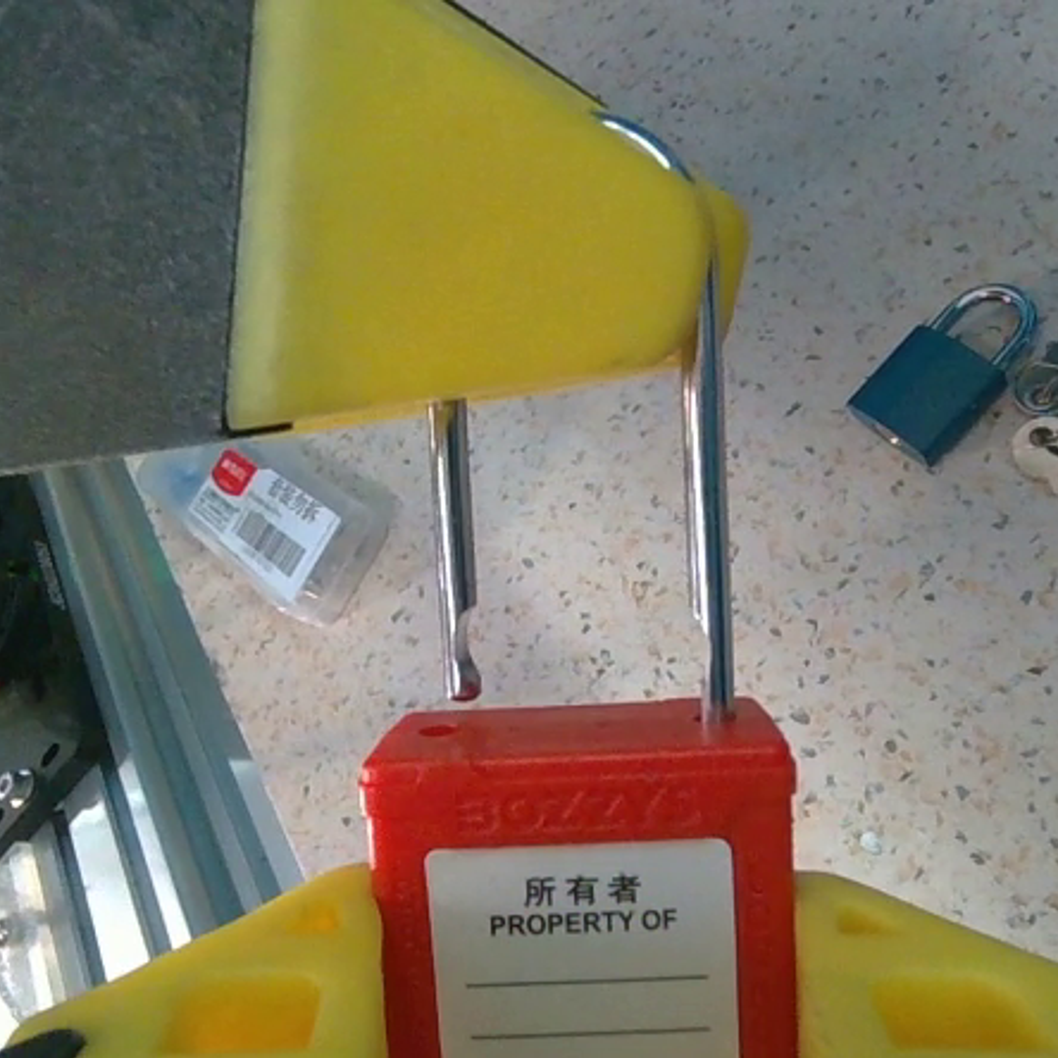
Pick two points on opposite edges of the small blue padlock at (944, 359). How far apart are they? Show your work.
Real span ~ 2.4 cm
Edge pixels: (915, 330), (989, 404)
Span in the image = sqrt((989 - 915)**2 + (404 - 330)**2) = 105 px
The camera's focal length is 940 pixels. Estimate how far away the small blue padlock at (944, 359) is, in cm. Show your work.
Depth = focal length * real span / span in the image = 940 * 2.4 / 105 = 21.5 cm
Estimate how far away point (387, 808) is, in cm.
8.2
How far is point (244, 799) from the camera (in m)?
0.290
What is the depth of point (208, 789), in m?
0.302
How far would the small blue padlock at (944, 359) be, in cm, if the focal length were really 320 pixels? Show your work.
Depth = focal length * real span / span in the image = 320 * 2.4 / 105 = 7.3 cm
